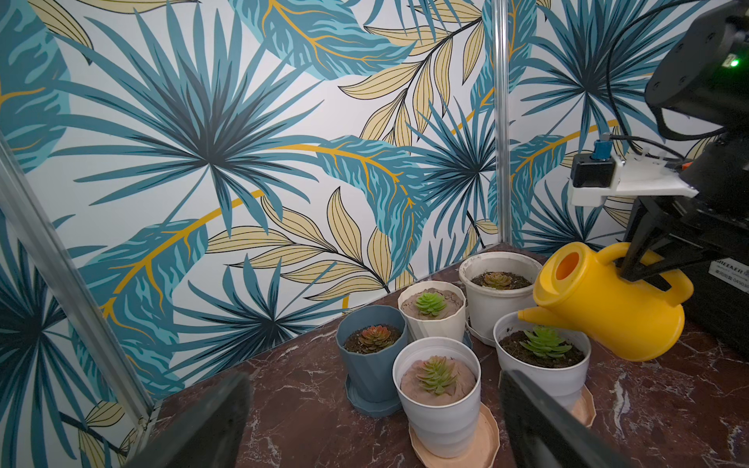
Question: Still short of the white pot at [542, 376] after the jaws advance 8cm straight ahead? True or false?
Answer: True

Question: If the end effector travels 10cm straight along where it's pointed, does it stop short of the yellow watering can at [607, 307]? True or false?
Answer: True

Question: How far should the end effector advance along its axis to be level with the succulent at [544, 343]?
Answer: About 22.7cm

Question: The white pot at [542, 376]: left or right of the hand?
Answer: Right

Question: Looking at the image, how far left or right of the fingertips is the succulent at [544, 343]?
Answer: Right by 26.4cm

